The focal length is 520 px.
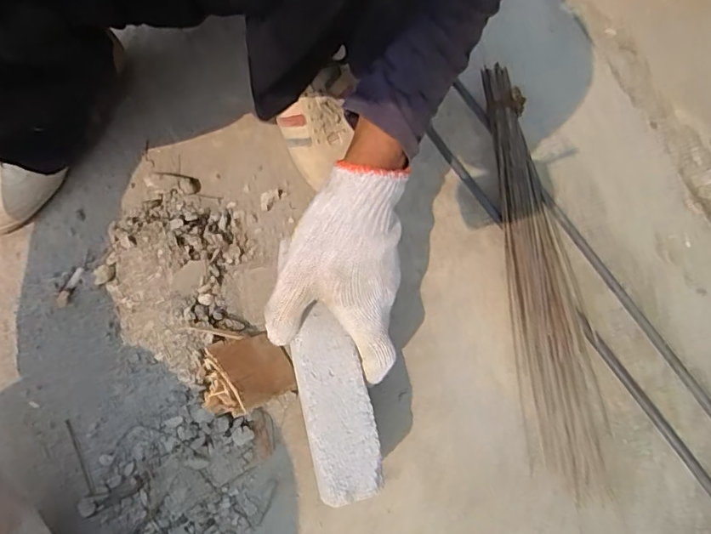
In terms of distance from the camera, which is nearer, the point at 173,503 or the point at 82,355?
the point at 173,503

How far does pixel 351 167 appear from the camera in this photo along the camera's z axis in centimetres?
33.3

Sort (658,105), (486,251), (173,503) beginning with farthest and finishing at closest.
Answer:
1. (658,105)
2. (486,251)
3. (173,503)

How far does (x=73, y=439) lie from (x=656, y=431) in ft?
1.66

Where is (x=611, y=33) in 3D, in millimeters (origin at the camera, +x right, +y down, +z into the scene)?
(301, -274, 606)

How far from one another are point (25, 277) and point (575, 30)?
0.66 metres

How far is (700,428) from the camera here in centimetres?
46.4

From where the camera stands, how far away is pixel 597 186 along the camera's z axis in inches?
21.51

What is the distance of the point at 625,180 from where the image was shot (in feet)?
1.80

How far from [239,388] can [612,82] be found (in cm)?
53.3

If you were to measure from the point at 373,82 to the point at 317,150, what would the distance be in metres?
0.18

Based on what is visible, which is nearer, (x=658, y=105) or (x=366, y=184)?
(x=366, y=184)

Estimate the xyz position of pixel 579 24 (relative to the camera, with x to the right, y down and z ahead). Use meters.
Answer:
(0.270, -0.293, 0.623)

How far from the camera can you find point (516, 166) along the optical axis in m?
0.49

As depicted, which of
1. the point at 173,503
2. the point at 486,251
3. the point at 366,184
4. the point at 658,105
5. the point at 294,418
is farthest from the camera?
the point at 658,105

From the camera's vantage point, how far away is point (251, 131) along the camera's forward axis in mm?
556

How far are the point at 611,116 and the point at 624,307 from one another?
0.24m

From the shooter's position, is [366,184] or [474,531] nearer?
[366,184]

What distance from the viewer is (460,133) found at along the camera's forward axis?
583 mm

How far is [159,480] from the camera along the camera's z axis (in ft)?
1.36

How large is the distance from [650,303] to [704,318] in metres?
0.05

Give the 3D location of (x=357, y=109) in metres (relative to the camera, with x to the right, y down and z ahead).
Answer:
(0.001, -0.105, 0.343)

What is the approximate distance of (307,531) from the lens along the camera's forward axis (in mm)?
427
